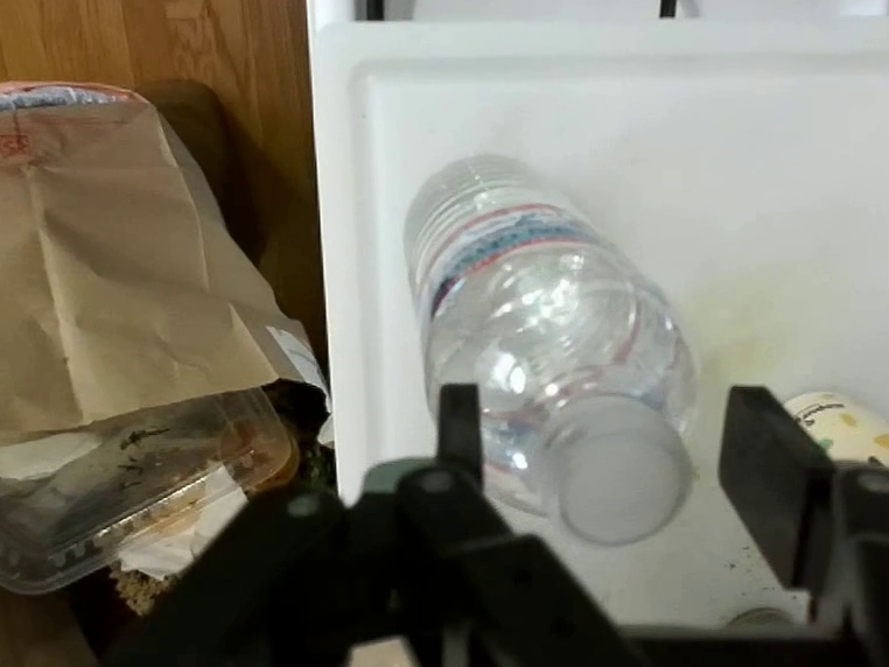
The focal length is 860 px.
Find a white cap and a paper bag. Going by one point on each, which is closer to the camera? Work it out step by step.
White cap: pixel (617, 472), depth ≈ 15.4 cm
Paper bag: pixel (47, 297), depth ≈ 50.7 cm
Comparison: 15.4 < 50.7
Closer: white cap
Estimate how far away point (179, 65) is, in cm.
123.6
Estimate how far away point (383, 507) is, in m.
0.126
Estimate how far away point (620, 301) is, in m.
0.183
